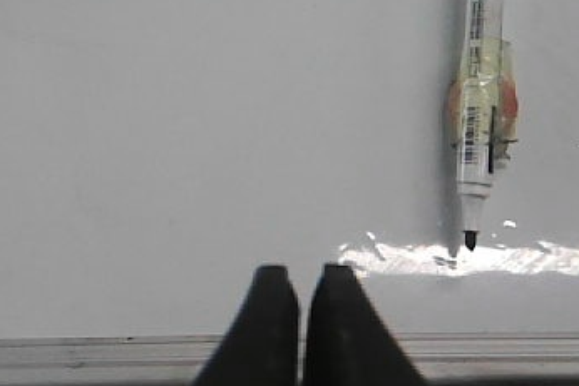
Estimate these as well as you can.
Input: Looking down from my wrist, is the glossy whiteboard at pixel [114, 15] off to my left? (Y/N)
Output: Y
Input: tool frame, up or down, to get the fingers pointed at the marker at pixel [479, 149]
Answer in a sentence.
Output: For pointing at the marker at pixel [479, 149], the required vertical shift in the gripper's frame is down.
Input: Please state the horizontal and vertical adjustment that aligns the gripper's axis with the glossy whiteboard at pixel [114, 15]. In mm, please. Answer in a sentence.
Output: In the gripper's frame, pointing the fingers straight at the glossy whiteboard at pixel [114, 15] calls for a shift of 81 mm left and 26 mm down.
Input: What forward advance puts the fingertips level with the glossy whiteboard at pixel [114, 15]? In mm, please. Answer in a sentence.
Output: Along the tool axis, the glossy whiteboard at pixel [114, 15] sits beyond the tool tip by 260 mm.
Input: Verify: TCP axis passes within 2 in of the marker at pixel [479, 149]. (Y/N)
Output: N
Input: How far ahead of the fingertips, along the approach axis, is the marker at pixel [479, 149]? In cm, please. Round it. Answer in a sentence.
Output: Moving straight along its axis, the tool tip reaches the level of the marker at pixel [479, 149] after 20 cm.
